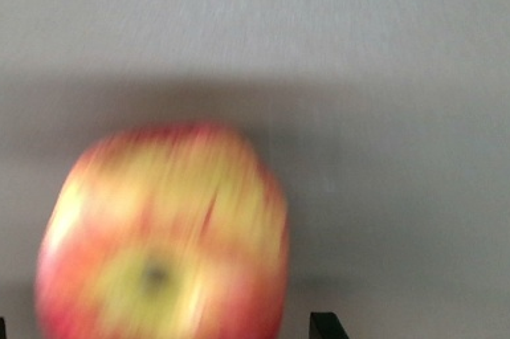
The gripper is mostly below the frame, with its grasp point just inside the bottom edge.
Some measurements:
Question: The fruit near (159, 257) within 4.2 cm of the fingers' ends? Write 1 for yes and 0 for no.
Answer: 0

